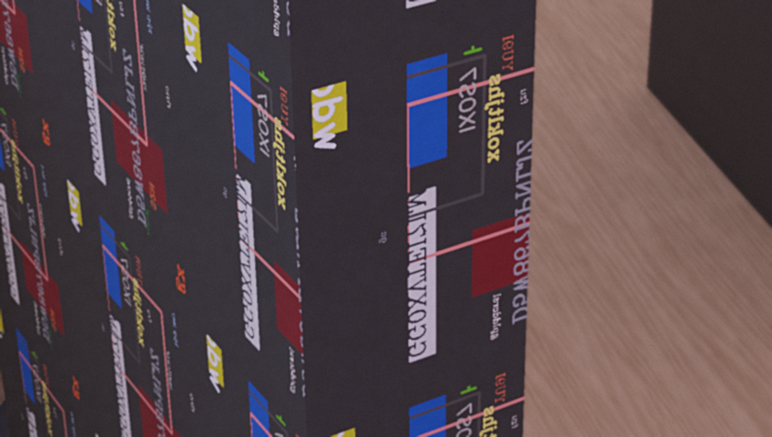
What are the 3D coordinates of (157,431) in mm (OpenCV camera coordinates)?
(-55, 51, 470)

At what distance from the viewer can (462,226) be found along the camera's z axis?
38.2cm

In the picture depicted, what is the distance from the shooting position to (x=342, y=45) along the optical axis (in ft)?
1.138

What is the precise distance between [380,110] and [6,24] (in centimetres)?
16.2

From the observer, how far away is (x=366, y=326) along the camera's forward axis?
1.249 feet

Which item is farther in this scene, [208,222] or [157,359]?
[157,359]

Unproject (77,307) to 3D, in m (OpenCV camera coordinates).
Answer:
(-0.080, 0.023, 0.501)

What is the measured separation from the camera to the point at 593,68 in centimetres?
295.3

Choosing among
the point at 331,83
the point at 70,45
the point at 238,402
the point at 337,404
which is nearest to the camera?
the point at 331,83

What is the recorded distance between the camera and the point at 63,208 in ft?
1.602

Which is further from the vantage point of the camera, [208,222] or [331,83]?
[208,222]

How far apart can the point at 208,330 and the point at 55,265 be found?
103 millimetres

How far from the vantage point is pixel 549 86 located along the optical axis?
2904 millimetres

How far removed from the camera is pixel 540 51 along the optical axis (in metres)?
3.006

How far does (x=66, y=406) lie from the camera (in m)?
0.538

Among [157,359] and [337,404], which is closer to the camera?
[337,404]

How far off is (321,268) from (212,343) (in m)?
0.060

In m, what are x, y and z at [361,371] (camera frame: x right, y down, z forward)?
(-0.005, 0.030, 0.385)

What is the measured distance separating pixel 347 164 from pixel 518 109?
38 mm

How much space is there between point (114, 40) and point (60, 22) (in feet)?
0.111

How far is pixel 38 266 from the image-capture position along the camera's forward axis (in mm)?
523

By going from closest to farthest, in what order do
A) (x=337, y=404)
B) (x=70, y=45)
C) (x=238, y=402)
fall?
1. (x=337, y=404)
2. (x=238, y=402)
3. (x=70, y=45)
